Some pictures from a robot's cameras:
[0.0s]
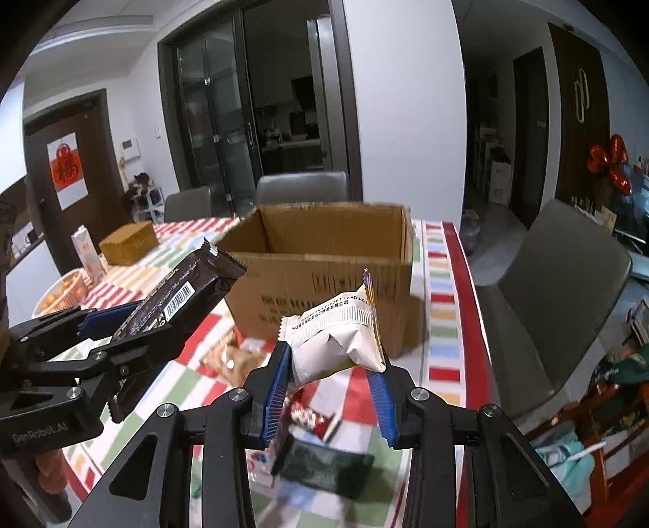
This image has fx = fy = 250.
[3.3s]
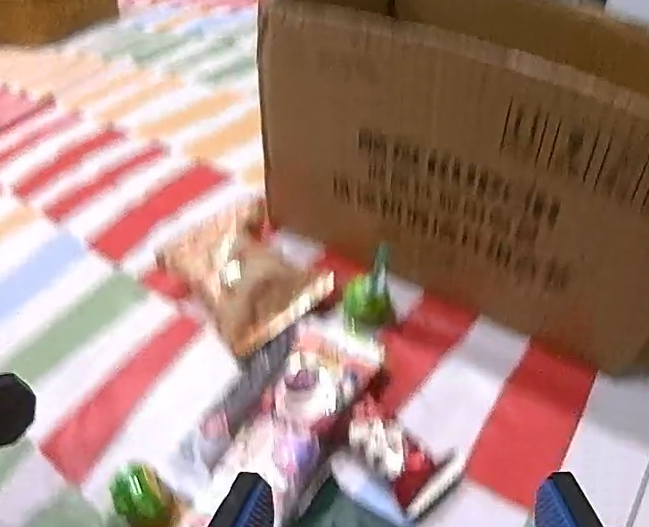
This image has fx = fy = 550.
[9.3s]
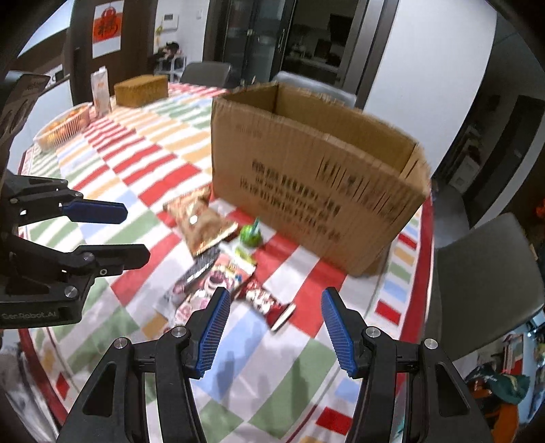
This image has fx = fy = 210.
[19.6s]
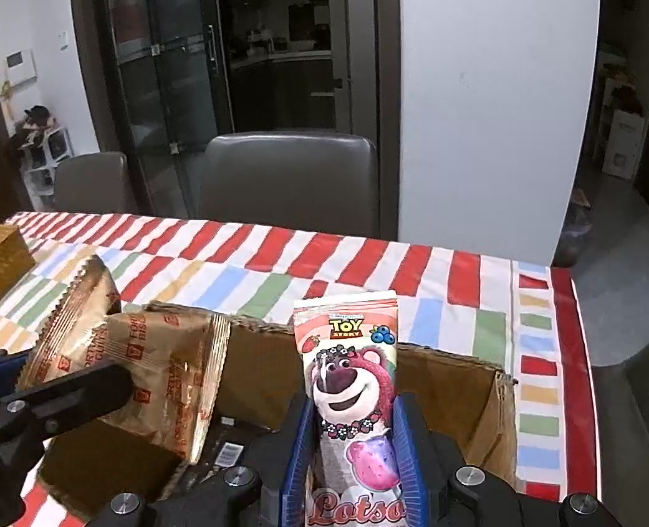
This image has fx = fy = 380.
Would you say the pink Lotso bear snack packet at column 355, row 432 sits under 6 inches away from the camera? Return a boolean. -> True
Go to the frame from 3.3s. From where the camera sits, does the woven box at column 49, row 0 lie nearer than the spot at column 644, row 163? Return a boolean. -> False
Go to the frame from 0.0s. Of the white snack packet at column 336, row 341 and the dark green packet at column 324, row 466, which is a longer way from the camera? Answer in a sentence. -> Given the white snack packet at column 336, row 341 and the dark green packet at column 324, row 466, the farther one from the lens is the dark green packet.
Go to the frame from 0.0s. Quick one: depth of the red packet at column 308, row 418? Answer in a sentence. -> The z-distance from the camera to the red packet at column 308, row 418 is 9.2 inches.
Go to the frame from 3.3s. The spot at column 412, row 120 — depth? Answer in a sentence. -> The depth at the spot at column 412, row 120 is 9.5 inches.
